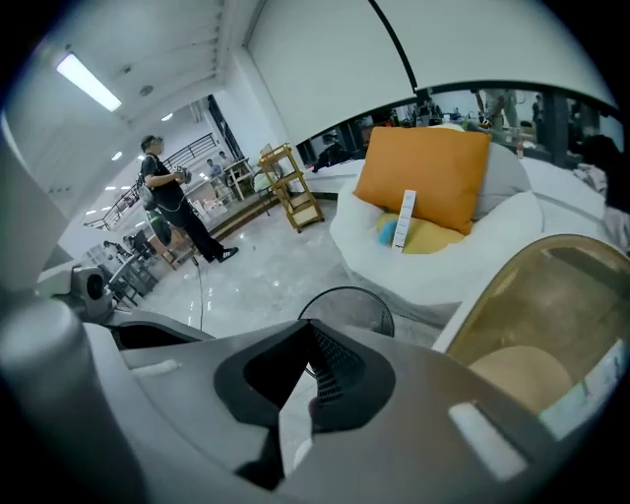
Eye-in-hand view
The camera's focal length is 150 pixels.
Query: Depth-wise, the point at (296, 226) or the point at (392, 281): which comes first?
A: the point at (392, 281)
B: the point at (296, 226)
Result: A: the point at (392, 281)
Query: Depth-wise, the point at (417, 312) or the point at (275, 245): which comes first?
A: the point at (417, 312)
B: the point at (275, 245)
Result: A: the point at (417, 312)
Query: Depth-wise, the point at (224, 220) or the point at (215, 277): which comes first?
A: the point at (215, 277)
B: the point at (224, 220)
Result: A: the point at (215, 277)
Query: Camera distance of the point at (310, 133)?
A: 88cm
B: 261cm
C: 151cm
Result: C: 151cm
